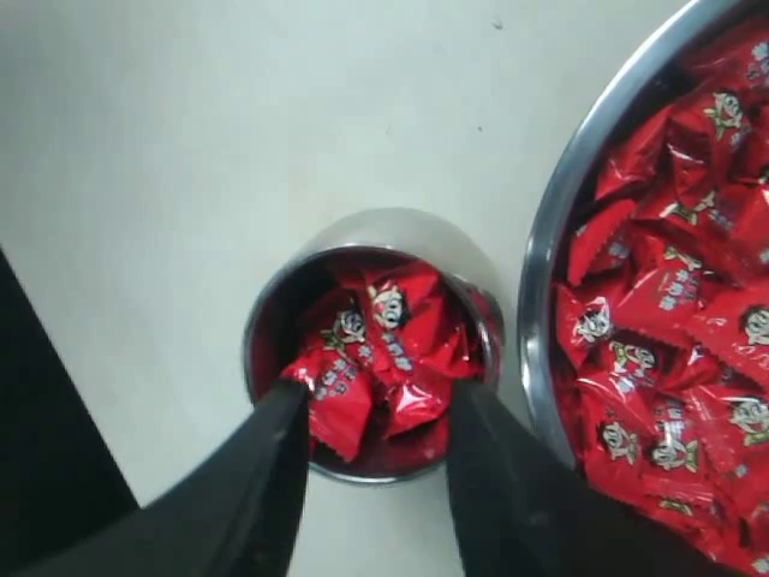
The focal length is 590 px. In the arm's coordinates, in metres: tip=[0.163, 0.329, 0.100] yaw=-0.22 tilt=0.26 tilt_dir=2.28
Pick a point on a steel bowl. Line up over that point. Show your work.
Steel bowl: at (642, 84)
Where the gripper would land: (406, 358)
Offset right in the picture ≈ 0.059 m
Offset up in the picture ≈ 0.073 m
Picture right, in the arm's axes = (cos(yaw), sin(yaw)) = (cos(-0.22), sin(-0.22)) = (0.976, -0.218)
Picture up, in the arm's axes = (-sin(yaw), cos(yaw)) = (0.218, 0.976)
Move = offset right * picture right + offset up * picture up = 0.059 * (0.976, -0.218) + 0.073 * (0.218, 0.976) = (0.073, 0.058) m
Target = tip + move = (0.163, 0.329) + (0.073, 0.058) = (0.236, 0.387) m
Distance to move = sqrt(0.073^2 + 0.058^2) = 0.093 m
Lined up before the move (within 0.02 m)? 0.093 >= 0.02, so no
